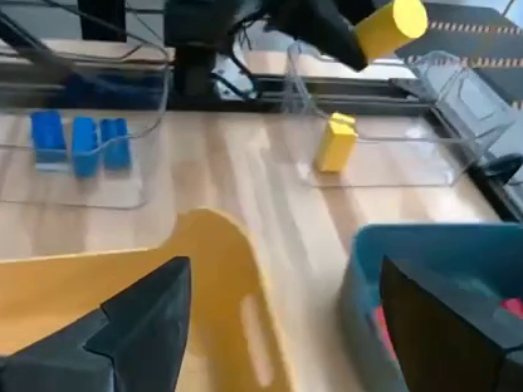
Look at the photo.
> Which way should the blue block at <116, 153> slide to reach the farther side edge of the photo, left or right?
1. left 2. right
2
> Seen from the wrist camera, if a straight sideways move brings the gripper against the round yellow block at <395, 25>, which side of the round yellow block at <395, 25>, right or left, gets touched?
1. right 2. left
2
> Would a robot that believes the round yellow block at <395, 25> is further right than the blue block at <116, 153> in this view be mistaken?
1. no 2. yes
1
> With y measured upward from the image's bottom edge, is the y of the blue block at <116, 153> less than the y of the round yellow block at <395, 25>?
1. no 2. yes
2
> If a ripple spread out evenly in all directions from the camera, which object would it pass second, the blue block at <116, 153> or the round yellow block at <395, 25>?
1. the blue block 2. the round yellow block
1
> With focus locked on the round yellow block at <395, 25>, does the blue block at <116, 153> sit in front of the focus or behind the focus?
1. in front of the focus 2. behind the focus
2
